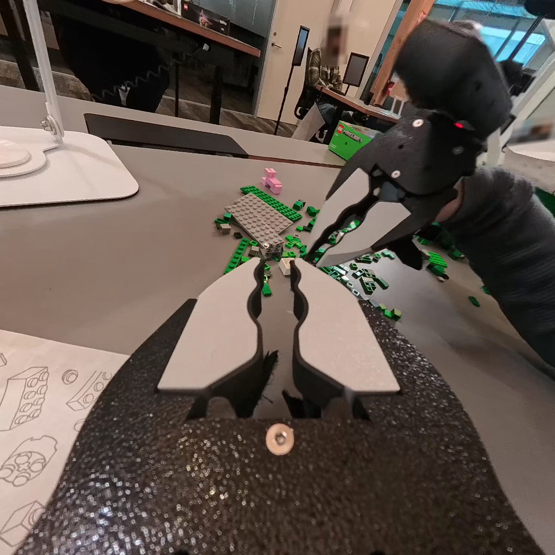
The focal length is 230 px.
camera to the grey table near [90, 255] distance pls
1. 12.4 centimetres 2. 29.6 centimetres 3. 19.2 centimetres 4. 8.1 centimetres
3
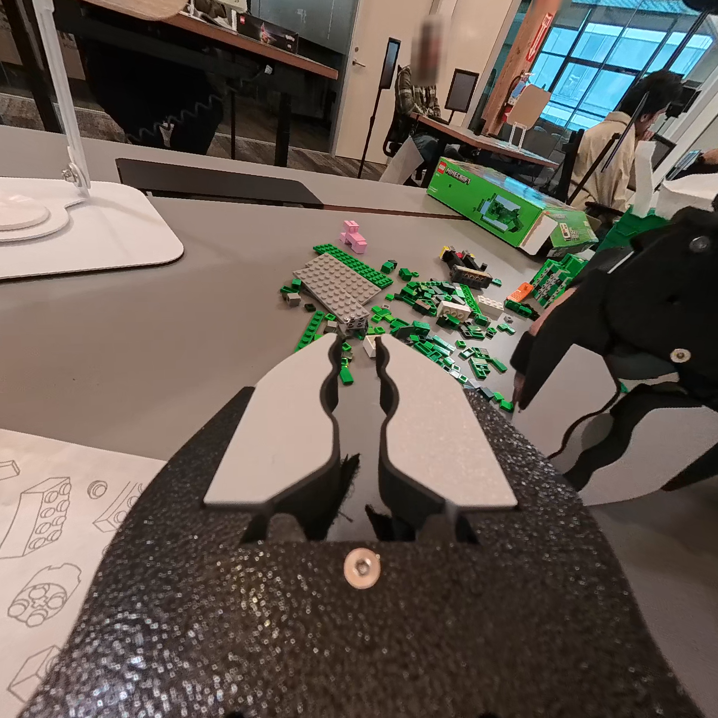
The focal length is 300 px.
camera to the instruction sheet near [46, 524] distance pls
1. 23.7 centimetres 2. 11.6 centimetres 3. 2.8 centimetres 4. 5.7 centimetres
2
